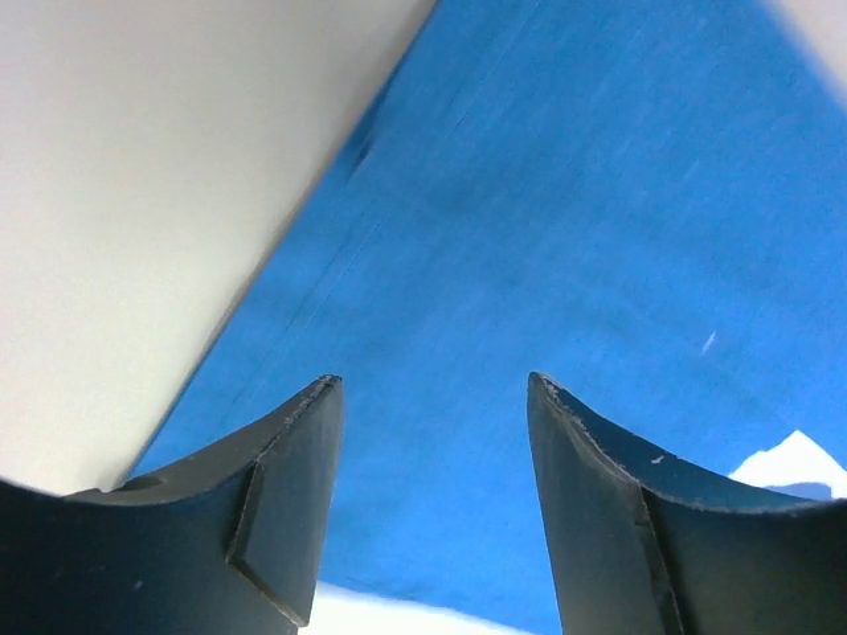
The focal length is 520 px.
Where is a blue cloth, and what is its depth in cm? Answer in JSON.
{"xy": [586, 192], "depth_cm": 19.4}
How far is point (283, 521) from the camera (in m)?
0.092
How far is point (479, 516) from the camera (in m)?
0.277
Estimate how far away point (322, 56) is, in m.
0.163
